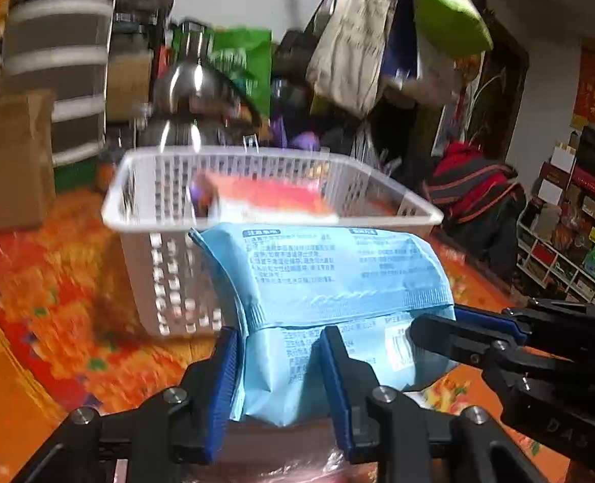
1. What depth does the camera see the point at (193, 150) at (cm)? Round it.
I'd estimate 36cm.
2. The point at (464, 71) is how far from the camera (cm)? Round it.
184cm.
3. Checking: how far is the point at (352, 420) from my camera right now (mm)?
The depth is 70mm.
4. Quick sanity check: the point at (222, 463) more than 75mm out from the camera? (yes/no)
yes
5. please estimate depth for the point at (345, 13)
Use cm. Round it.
About 73cm.
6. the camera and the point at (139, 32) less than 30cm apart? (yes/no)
no
